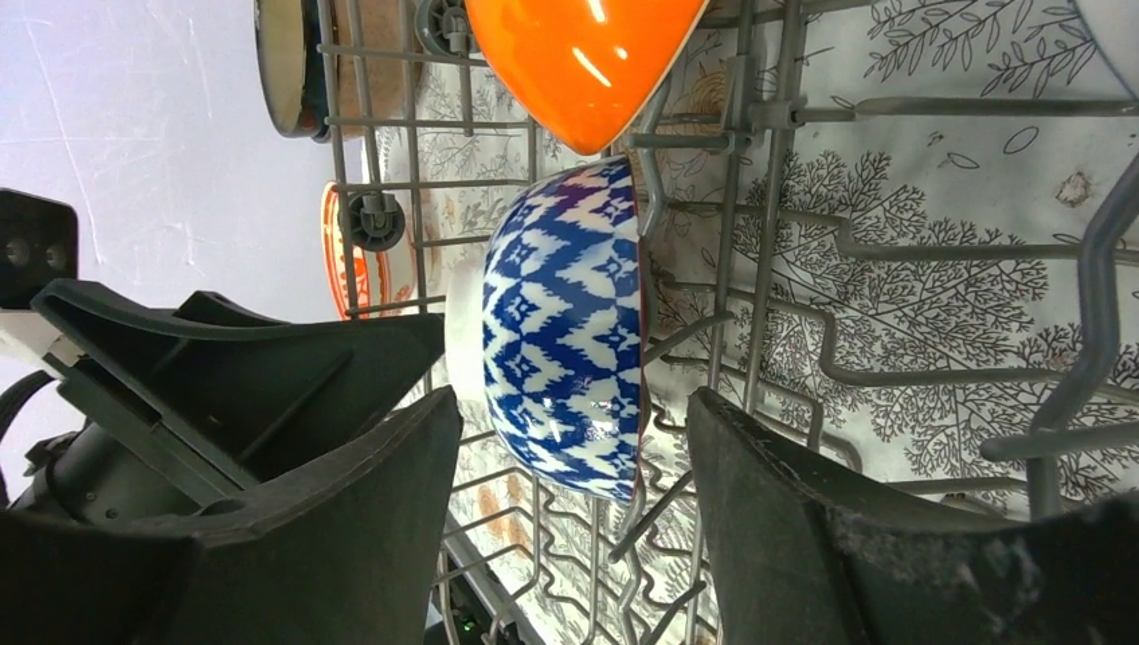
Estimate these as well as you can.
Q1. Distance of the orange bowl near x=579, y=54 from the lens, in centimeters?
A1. 14 centimeters

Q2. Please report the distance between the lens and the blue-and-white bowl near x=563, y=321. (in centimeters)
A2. 15 centimeters

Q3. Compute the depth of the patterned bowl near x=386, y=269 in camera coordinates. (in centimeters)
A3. 39 centimeters

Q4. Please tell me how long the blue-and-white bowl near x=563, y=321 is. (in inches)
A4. 4 inches

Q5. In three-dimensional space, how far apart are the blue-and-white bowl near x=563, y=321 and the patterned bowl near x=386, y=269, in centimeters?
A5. 28 centimeters

